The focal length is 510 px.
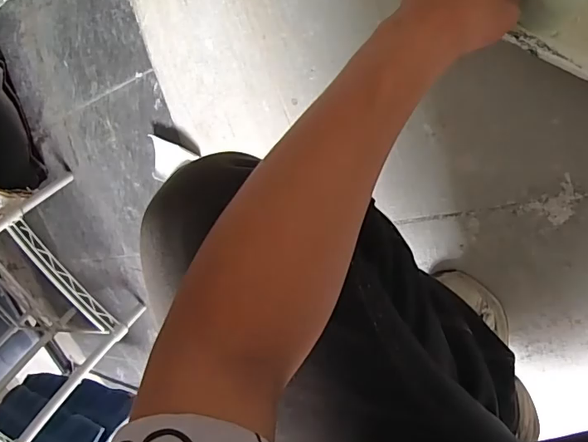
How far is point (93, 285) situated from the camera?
1.226 metres

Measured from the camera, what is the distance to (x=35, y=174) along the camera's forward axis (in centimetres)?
107.4

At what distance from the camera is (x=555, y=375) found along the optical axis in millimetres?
668

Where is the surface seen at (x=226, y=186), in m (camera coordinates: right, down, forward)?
(-0.045, -0.022, 0.337)

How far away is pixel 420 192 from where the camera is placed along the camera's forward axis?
2.017ft

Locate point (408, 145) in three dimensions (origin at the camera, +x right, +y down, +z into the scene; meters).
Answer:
(0.136, -0.090, 0.593)

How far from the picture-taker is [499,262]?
614 mm

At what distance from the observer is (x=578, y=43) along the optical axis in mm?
425

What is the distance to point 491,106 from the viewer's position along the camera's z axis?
518 millimetres

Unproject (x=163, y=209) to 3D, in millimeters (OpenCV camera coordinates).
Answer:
(-91, -7, 344)

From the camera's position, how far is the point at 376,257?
0.354 m

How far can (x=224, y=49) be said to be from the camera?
663 millimetres
